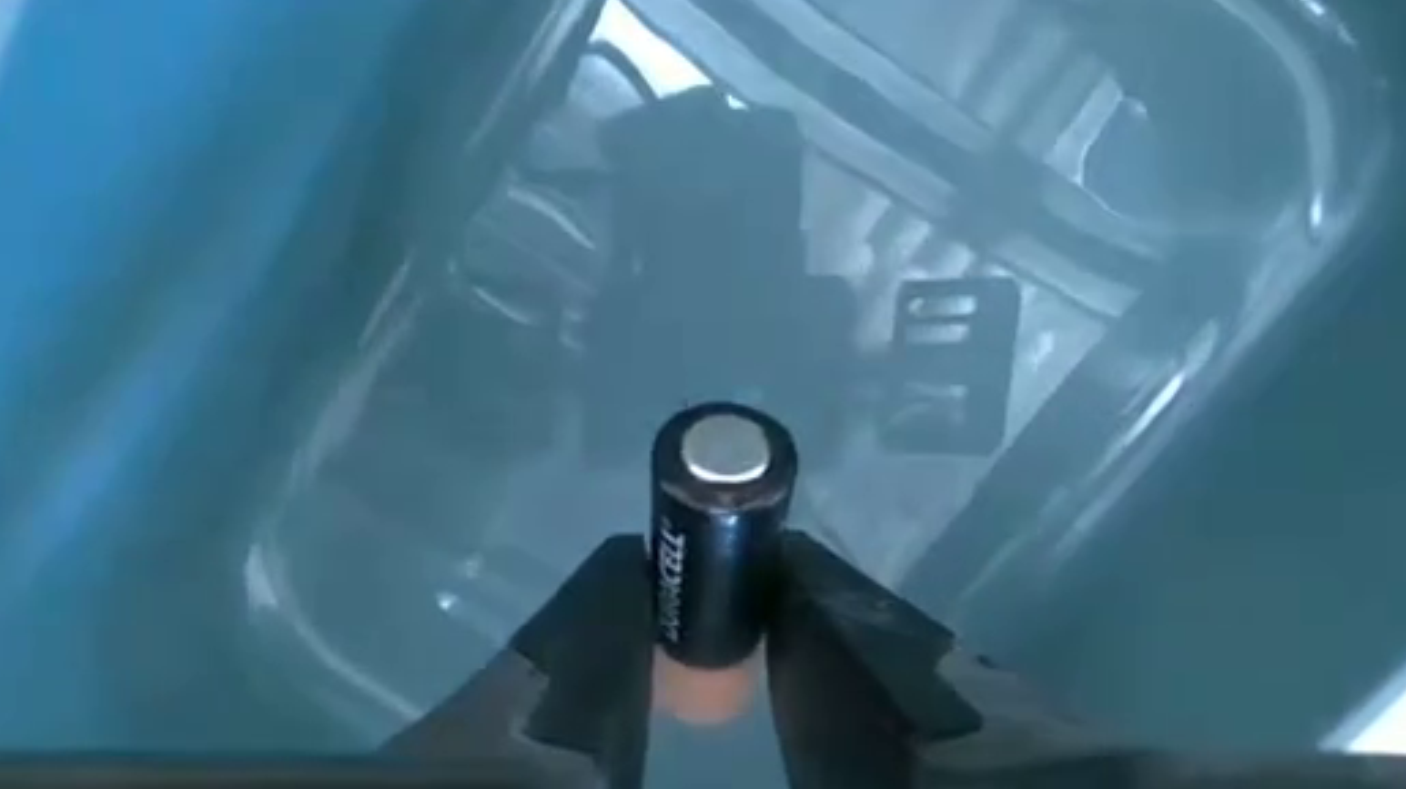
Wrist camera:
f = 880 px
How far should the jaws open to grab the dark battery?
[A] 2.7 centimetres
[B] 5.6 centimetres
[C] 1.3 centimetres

[C] 1.3 centimetres

